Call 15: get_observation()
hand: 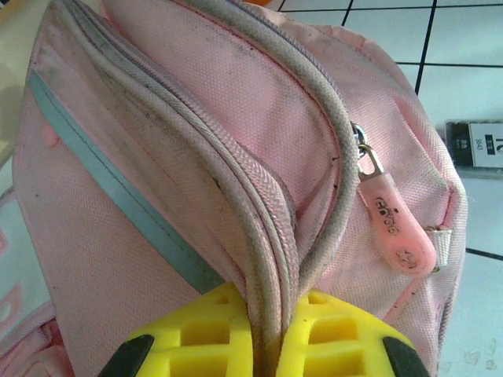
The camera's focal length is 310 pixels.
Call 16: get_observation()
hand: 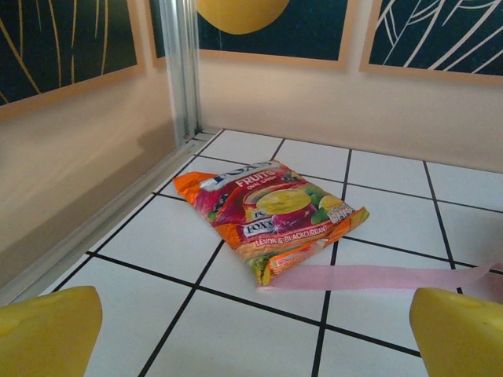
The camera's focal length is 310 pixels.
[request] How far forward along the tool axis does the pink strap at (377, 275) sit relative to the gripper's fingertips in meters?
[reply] Approximately 0.131m
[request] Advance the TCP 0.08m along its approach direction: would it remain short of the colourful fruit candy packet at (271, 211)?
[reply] Yes
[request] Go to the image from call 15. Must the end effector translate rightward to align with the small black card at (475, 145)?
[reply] Yes
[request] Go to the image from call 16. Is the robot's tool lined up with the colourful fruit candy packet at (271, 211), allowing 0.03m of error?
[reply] No
